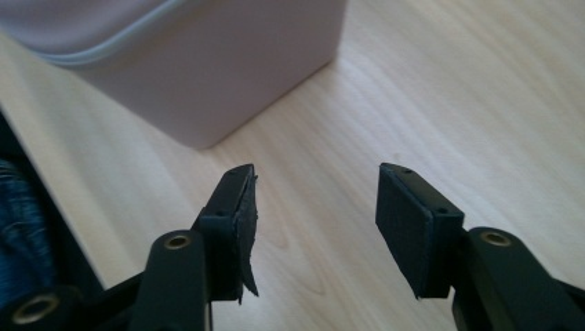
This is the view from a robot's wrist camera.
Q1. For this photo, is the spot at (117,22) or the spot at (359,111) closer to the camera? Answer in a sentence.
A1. Comparing the spot at (117,22) with the spot at (359,111), the nearer to the camera is the spot at (117,22).

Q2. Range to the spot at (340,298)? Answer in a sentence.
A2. From where the picture was taken, the spot at (340,298) is about 20.1 centimetres away.

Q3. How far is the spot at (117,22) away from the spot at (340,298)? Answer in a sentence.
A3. The distance from the spot at (117,22) to the spot at (340,298) is 19.3 centimetres.

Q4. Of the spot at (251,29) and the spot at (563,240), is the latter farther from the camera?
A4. yes

